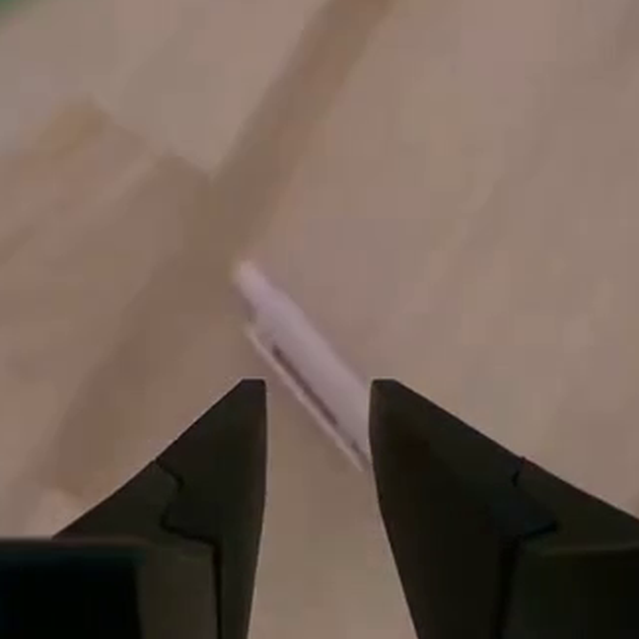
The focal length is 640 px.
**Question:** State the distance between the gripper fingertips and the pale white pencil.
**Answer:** 3.5 cm.

